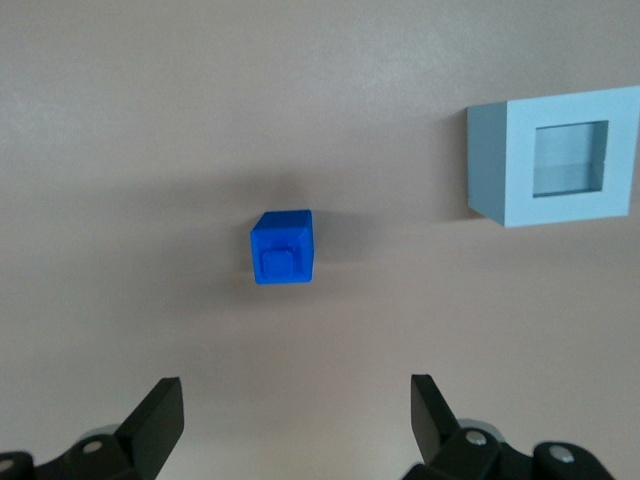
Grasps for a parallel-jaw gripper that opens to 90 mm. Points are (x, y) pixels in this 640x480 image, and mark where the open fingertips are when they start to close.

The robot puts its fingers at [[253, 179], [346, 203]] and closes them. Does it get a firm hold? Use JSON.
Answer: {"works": false, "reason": "misses"}

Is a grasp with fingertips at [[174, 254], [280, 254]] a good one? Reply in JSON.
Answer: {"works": false, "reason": "finger_hits_object"}

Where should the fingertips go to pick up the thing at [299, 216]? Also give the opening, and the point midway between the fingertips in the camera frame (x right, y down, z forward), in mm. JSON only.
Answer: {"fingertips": [[244, 250], [323, 244]], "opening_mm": 67, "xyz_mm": [-34, 6, 326]}

